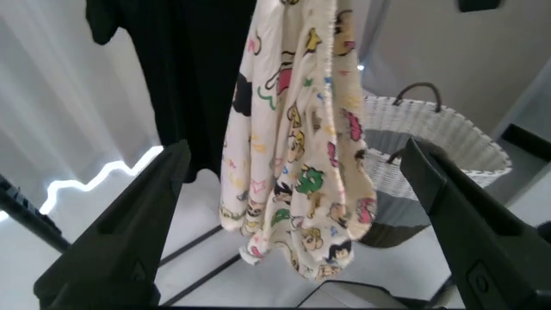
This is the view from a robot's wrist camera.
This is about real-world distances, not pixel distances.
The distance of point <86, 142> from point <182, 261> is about 58.2 centimeters.
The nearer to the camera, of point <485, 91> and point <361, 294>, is point <361, 294>.
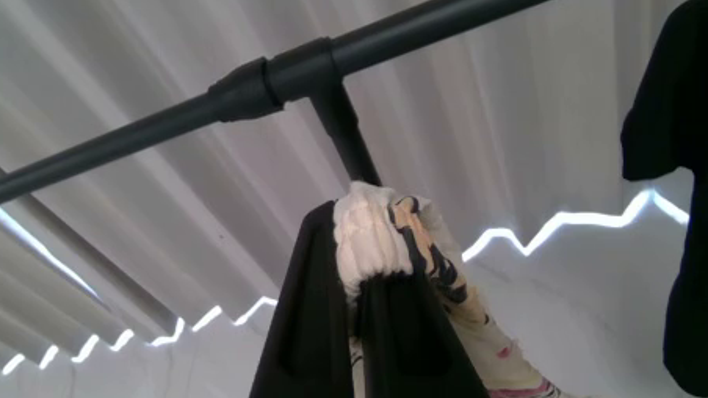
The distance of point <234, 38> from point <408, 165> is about 48.0 centimeters.
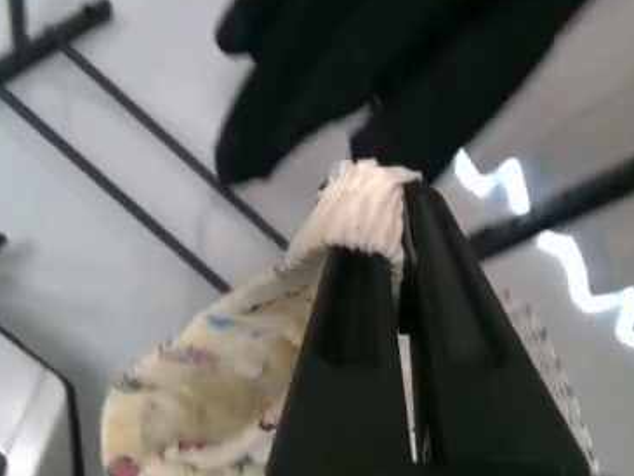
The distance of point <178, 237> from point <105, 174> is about 16.5 centimeters.
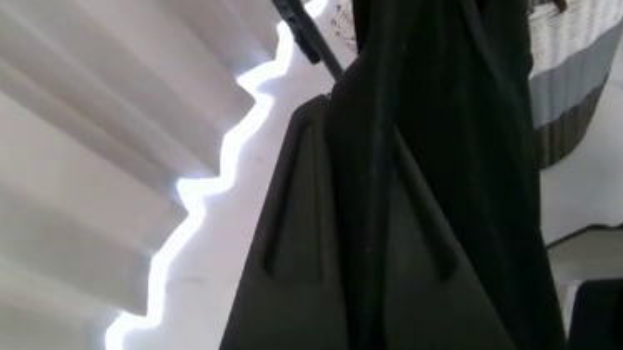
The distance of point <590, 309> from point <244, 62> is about 106.9 centimeters.
